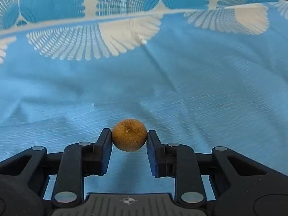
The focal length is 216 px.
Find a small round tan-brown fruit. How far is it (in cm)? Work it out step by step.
Location: (129, 135)
Edges: (111, 135), (146, 135)
Size in the image = 146 − 111 = 35 px
Physical size ≈ 2.1 cm
Distance = focal length × physical size ÷ size in the image = 216 × 2.1 ÷ 35 = 13.0 cm
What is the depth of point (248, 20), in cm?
42.1
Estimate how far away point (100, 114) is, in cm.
23.4
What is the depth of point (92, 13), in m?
0.422
